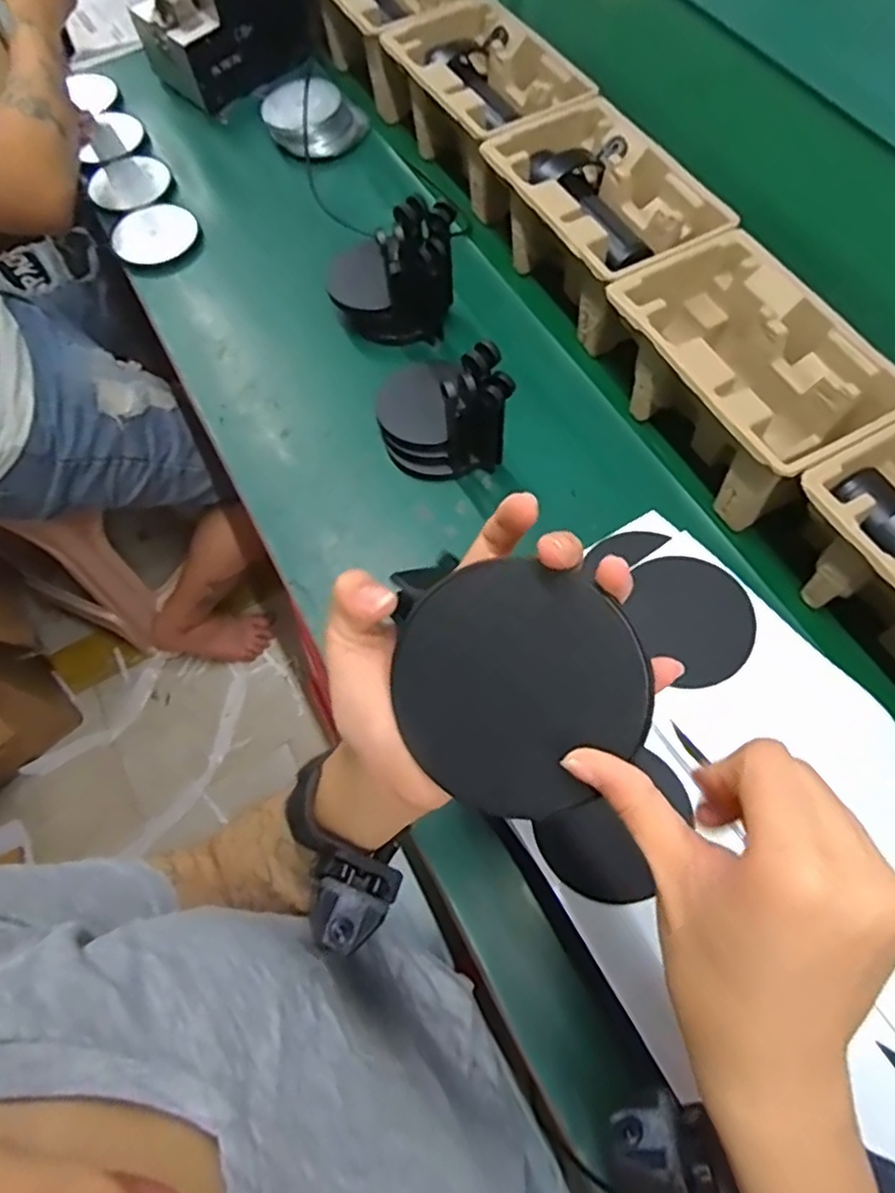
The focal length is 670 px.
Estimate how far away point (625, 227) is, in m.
0.616
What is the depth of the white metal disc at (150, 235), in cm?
77.4
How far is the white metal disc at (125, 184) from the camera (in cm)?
82.0
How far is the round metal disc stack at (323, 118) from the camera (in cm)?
82.2
